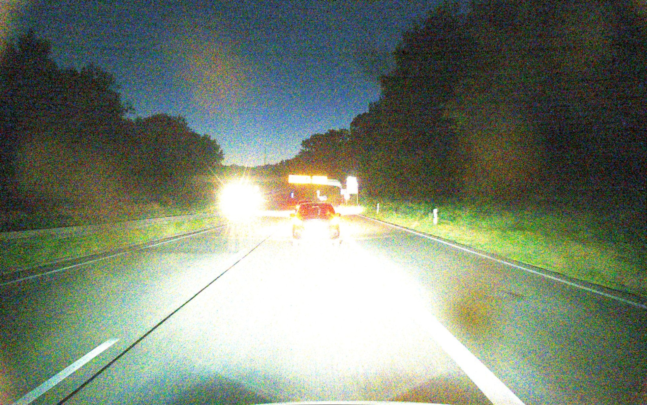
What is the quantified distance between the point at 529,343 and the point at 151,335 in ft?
13.9

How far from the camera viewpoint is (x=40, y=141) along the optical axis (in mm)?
53129

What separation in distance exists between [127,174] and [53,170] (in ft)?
44.8

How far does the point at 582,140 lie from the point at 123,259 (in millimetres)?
15164

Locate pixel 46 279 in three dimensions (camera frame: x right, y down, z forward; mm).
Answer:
(-5602, 1529, 10807)

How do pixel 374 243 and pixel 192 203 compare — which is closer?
pixel 374 243

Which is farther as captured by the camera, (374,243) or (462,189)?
(462,189)

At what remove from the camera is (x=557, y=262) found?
13242 mm

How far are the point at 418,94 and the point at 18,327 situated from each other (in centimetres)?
3249

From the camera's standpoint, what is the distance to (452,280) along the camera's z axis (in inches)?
421

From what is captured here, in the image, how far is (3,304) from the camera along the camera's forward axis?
821 cm

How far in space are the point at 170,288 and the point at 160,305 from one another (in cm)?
172

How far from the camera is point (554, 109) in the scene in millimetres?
20016

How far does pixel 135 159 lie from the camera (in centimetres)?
7360

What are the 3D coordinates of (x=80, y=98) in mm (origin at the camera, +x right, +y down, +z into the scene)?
(-25145, -9744, 55171)

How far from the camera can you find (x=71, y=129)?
54.9m

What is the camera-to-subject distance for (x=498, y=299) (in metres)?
8.50

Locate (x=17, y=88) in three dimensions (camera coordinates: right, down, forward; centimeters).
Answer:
(-3207, -1080, 5594)

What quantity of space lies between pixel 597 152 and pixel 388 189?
43.4 metres

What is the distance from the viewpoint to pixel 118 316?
7.26 meters

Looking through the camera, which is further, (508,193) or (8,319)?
(508,193)

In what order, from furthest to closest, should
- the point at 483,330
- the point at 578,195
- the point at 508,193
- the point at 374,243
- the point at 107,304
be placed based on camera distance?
the point at 508,193
the point at 374,243
the point at 578,195
the point at 107,304
the point at 483,330

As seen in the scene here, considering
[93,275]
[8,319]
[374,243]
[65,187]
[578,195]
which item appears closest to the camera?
[8,319]
